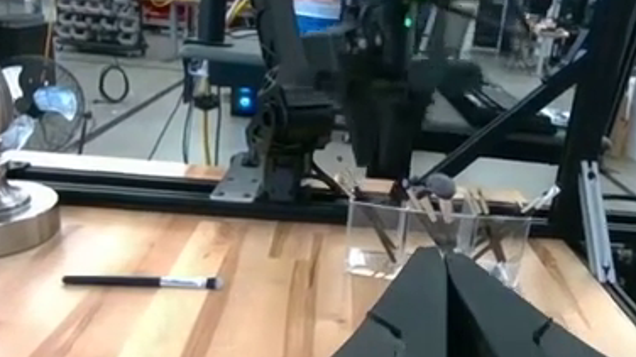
The point at (71, 56): how much farther than the point at (232, 322)? A rough figure will do. Don't use digits.
Answer:
Four hundred sixty-five centimetres.
Tell me the distance from the viewpoint to the point at (285, 217). A rough figure will do. Don't use digits.
Answer:
Sixty-eight centimetres.
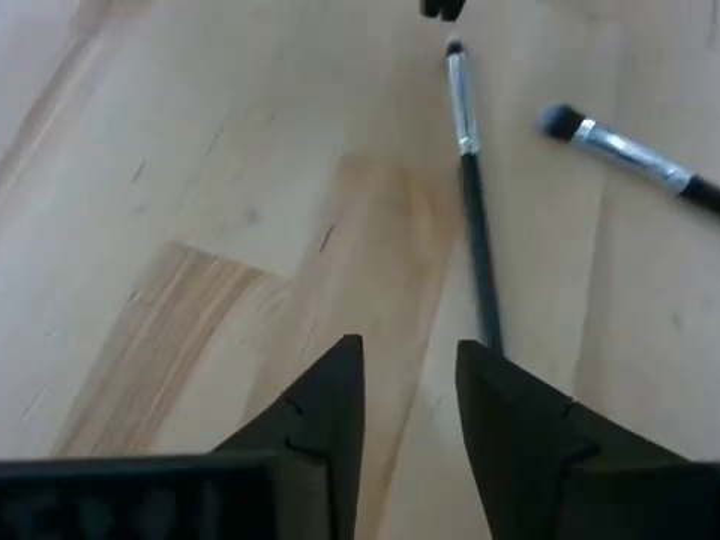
Tell me the distance from the viewpoint to the silver collar at (668, 173). A rough figure will do. Don't use digits.
Answer:
Sixteen centimetres.
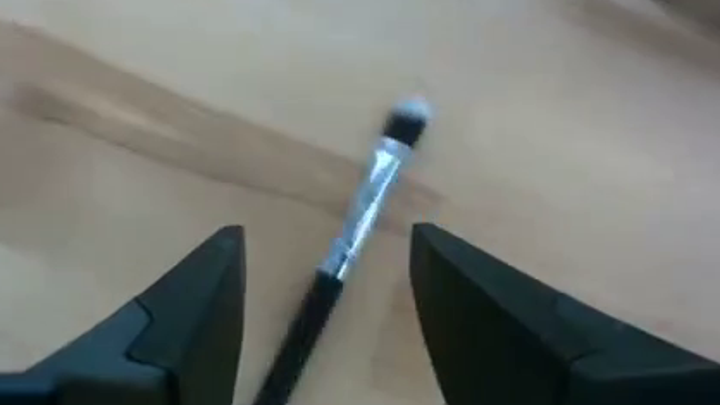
Tell me the distance from the viewpoint to the point at (24, 176). A rough figure will do. Don't use digits.
Answer:
Fifteen centimetres.
